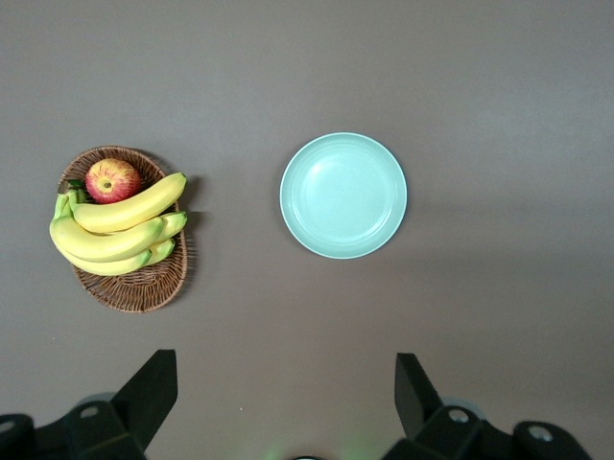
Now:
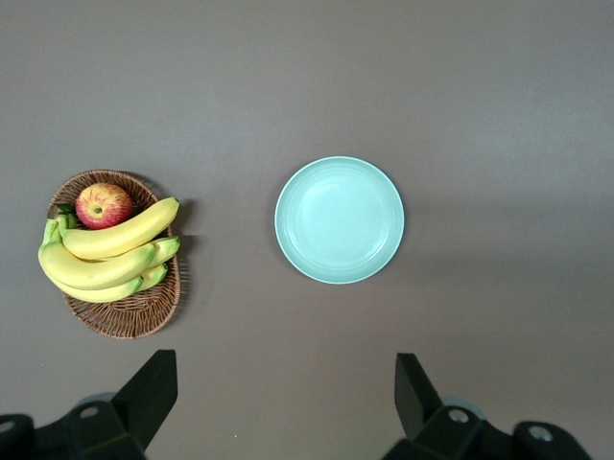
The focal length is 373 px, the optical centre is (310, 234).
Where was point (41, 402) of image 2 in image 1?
[53, 375]
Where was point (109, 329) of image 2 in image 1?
[118, 303]
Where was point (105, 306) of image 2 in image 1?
[114, 281]
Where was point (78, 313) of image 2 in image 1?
[88, 287]
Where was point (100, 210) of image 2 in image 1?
[109, 185]
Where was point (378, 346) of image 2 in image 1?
[380, 321]
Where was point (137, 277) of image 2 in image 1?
[146, 250]
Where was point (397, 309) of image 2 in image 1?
[399, 284]
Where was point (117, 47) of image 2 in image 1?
[124, 24]
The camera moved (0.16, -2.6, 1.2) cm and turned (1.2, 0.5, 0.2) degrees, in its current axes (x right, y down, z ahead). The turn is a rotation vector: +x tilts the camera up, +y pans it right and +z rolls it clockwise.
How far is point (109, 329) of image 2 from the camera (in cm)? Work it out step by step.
Same point in image 1: (118, 303)
Lens distortion: small
Corrected for the turn = (118, 303) rotated by (-1.2, -0.5, -0.2) degrees = (113, 312)
Shift in y = 312 - 329 = -17 px
Pixels from centre = 312 - 234 = 78 px
Depth = (focal length · move down - pixels from centre · move ahead) / shift = (373 · (-2.6) - 78 · 1.2) / (-17) = (-969.8 - 93.6) / (-17) = -1063.4 / (-17) = 62.6 cm
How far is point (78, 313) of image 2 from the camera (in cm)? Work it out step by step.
Same point in image 1: (88, 287)
Lens distortion: small
Corrected for the turn = (88, 287) rotated by (-1.2, -0.5, -0.2) degrees = (83, 296)
Shift in y = 296 - 313 = -17 px
Pixels from centre = 296 - 234 = 62 px
Depth = (focal length · move down - pixels from centre · move ahead) / shift = (373 · (-2.6) - 62 · 1.2) / (-17) = (-969.8 - 74.4) / (-17) = -1044.2 / (-17) = 61.4 cm
